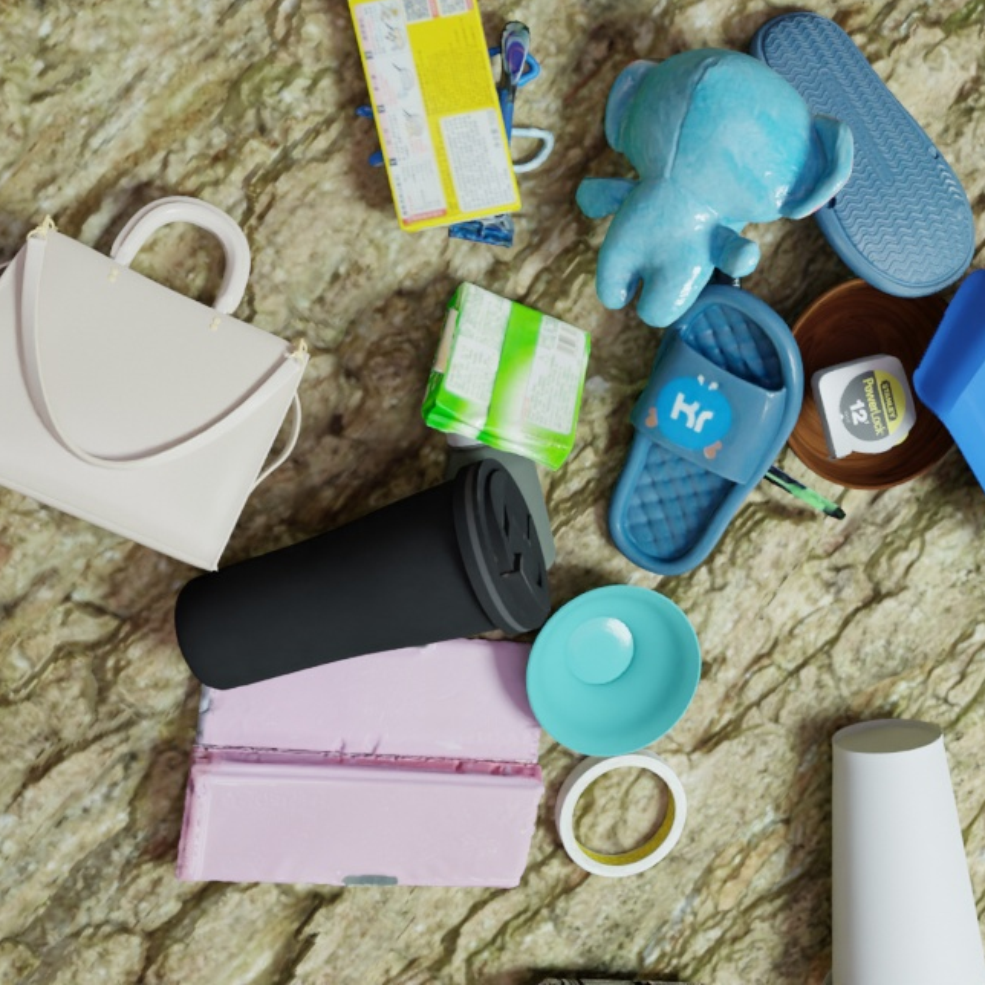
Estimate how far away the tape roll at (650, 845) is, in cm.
101.2
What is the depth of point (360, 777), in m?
0.910
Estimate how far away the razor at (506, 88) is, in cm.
88.2
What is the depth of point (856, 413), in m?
0.924
